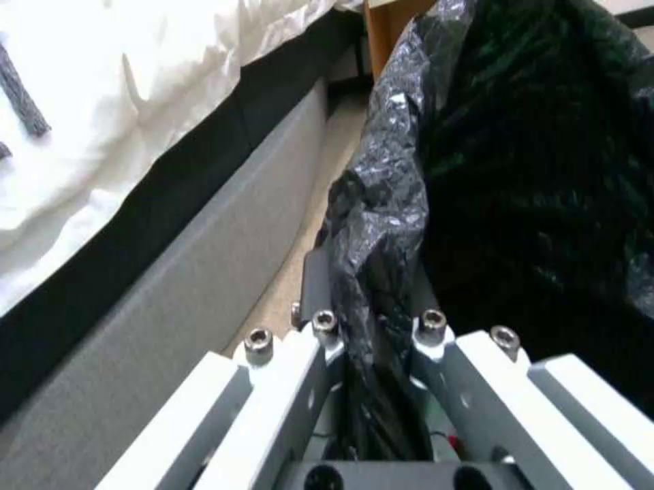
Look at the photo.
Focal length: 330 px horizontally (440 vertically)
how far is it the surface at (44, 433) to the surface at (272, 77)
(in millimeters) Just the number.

618

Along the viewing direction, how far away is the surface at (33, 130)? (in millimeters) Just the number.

275

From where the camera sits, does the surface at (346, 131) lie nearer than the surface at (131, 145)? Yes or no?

No.

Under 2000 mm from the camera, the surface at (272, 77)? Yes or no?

Yes.

